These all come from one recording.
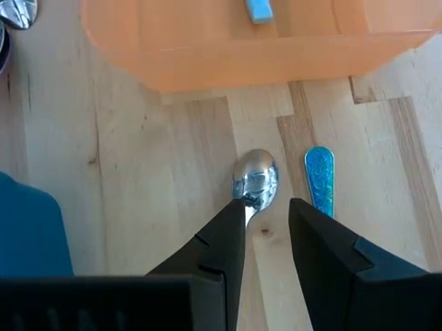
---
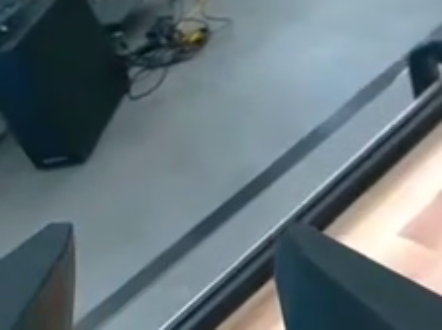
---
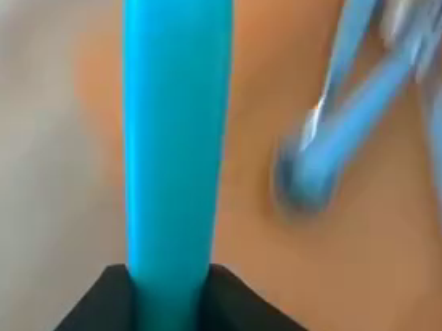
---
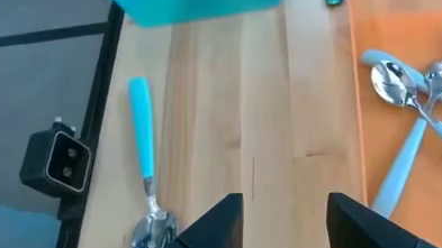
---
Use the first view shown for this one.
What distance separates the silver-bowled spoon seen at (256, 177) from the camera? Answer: 0.193 metres.
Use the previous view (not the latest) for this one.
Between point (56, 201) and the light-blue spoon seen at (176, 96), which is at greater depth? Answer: Point (56, 201).
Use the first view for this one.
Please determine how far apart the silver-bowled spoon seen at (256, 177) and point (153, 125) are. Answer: 0.076 metres.
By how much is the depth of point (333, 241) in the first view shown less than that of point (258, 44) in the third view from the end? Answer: 2.918 metres.
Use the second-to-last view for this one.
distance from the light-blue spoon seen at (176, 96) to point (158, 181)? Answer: 0.014 metres.
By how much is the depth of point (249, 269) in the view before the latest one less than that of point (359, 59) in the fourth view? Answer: 0.104 metres.
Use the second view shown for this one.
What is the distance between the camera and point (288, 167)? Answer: 2.215 metres.
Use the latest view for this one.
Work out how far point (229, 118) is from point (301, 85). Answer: 0.072 metres.
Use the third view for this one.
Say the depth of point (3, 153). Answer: 0.220 metres.
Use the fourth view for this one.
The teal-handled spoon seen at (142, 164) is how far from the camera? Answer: 0.333 metres.
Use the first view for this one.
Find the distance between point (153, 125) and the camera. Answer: 0.203 metres.
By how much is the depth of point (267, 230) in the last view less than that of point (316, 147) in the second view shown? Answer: 1.972 metres.
